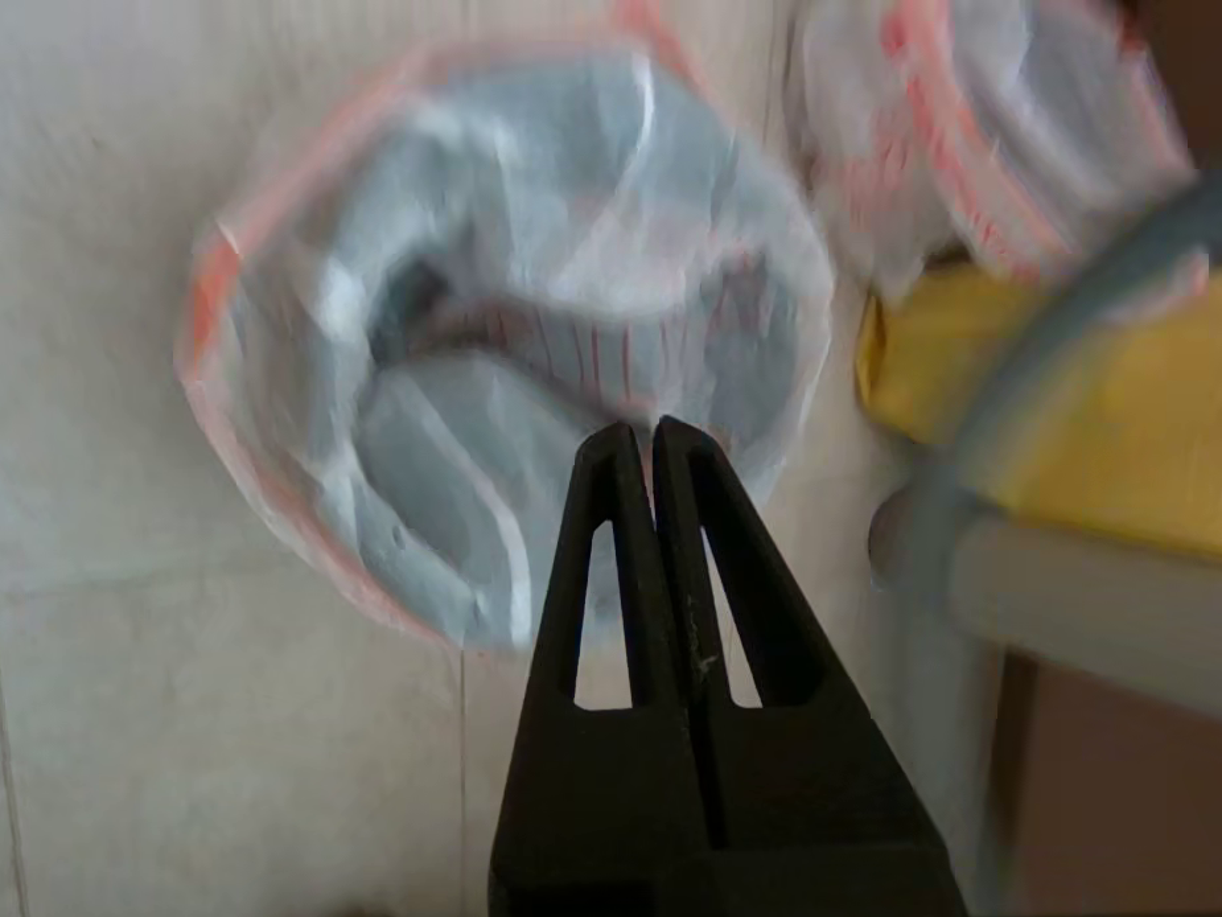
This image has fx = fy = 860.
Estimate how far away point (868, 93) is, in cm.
68.6
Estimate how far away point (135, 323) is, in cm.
50.7
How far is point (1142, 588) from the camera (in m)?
0.74
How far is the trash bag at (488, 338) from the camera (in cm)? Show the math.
Real span ≈ 25.8 cm
Opposite edges: (246, 494), (767, 160)
Apparent span = √((767 - 246)² + (494 - 160)²) = 619 px
Distance = focal length · real span / apparent span = 860 · 25.8 / 619 = 35.8 cm
